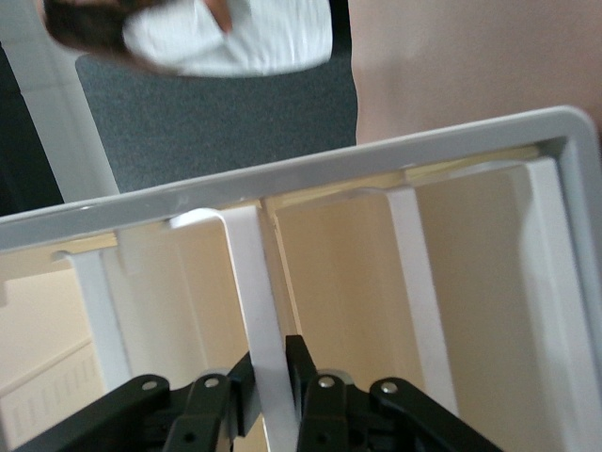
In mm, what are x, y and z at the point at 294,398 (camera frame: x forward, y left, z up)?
(131, 3, -61)

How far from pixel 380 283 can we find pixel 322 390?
59 mm

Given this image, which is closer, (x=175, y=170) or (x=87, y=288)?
(x=87, y=288)

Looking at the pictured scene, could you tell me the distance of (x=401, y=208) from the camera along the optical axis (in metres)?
0.153

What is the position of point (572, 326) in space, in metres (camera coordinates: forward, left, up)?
(0.168, -0.125, -0.045)

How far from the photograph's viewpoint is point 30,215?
137 mm

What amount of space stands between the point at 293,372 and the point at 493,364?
13.1 centimetres

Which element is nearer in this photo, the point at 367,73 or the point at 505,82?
the point at 505,82

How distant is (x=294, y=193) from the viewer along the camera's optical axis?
143 mm

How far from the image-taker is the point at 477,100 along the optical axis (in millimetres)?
243

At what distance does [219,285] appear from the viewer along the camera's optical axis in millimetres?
158

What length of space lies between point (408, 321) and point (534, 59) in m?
0.150

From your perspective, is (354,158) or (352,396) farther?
(354,158)

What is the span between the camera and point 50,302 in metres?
0.201

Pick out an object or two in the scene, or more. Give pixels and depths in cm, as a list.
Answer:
- white drawer handle (249, 283): 13.2 cm

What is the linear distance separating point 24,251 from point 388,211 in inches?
5.82

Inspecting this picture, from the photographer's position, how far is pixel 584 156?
0.155 metres

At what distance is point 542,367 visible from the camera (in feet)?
0.617
